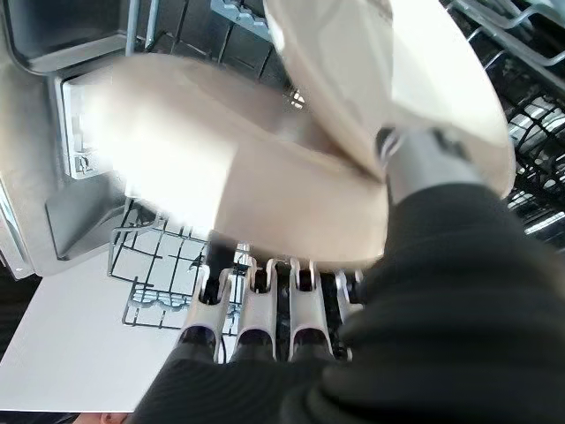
The photo places the spot at (x=76, y=44) at a depth of twenty-three centimetres.
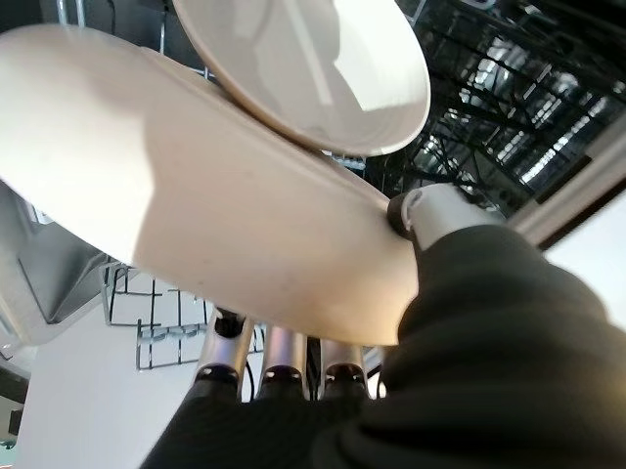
The photo places the spot at (x=224, y=272) at a depth of eight centimetres.
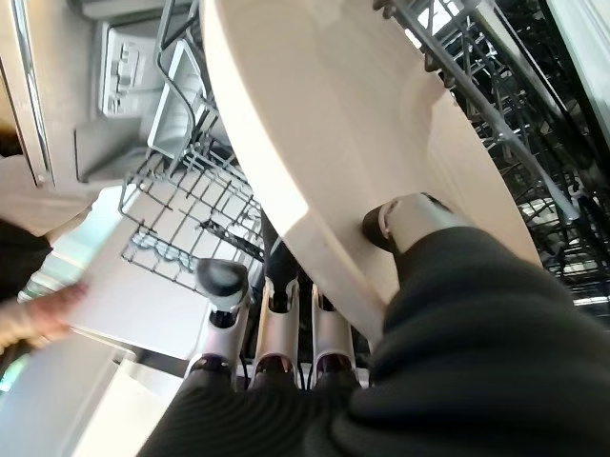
The photo places the spot at (x=252, y=233) at a depth of forty-seven centimetres.
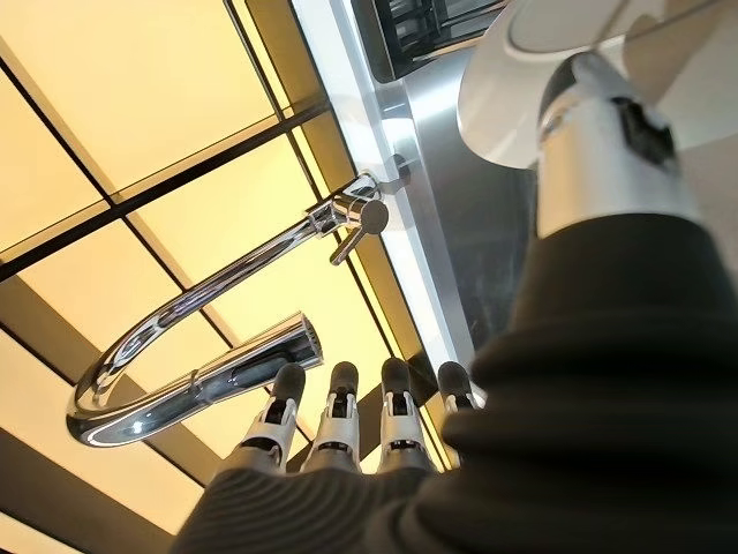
The photo places the faucet at (x=221, y=380) at a depth of twenty-one centimetres.
